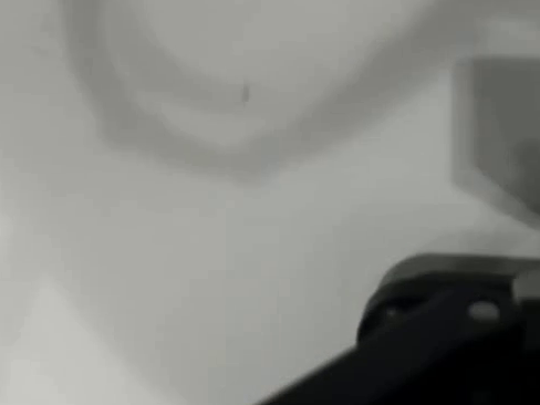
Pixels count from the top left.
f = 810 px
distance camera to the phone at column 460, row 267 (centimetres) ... 18.2
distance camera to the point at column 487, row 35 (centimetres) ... 16.0
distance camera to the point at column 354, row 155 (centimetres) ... 18.1
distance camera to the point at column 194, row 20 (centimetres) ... 18.2
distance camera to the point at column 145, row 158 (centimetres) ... 20.0
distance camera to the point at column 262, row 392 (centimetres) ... 21.6
